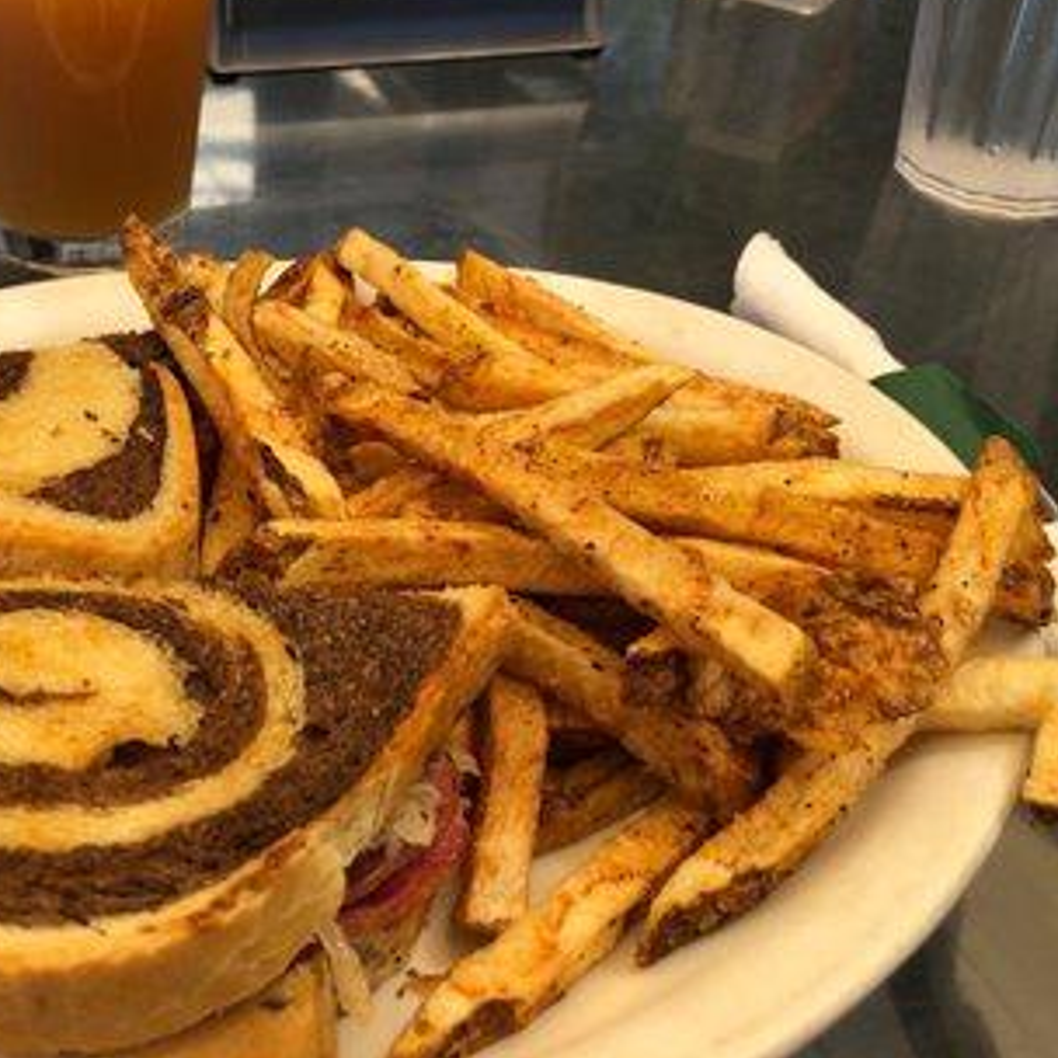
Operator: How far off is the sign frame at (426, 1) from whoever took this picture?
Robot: 800 millimeters.
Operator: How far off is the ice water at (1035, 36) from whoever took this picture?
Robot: 730 millimeters.
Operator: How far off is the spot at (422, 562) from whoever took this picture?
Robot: 523 millimeters.
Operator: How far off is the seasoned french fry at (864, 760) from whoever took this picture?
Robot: 502 millimeters.
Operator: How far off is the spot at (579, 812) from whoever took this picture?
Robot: 525 millimeters.
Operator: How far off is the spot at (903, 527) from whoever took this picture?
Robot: 532 millimeters.
